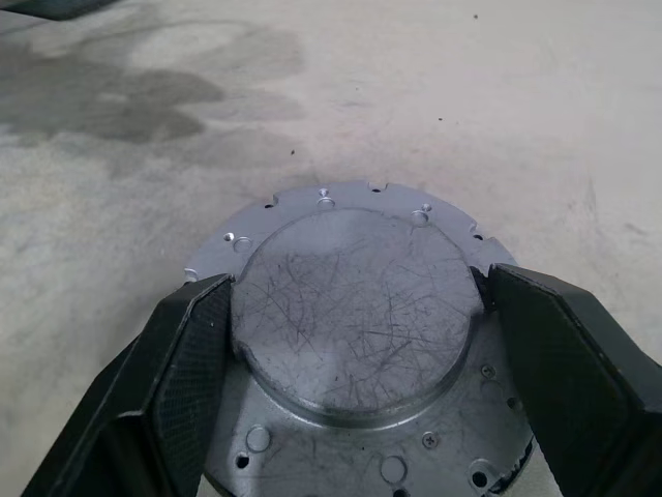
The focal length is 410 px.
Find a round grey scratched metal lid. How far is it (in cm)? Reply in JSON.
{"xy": [368, 385], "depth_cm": 8.1}
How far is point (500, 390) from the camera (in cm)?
8.6
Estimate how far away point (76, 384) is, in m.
0.126
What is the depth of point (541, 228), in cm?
15.0
